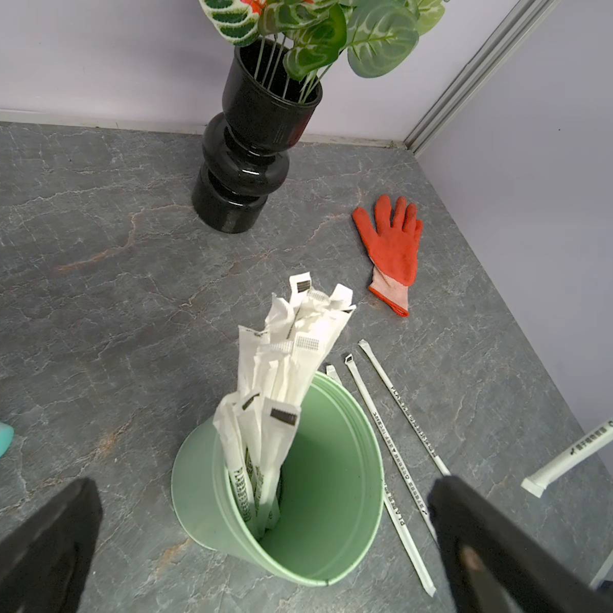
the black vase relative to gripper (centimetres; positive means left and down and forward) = 0, -8, 29
